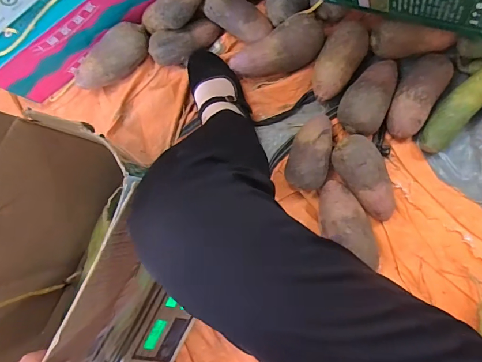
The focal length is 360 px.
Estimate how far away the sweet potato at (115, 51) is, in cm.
69.0
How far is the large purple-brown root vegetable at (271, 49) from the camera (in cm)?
63.9
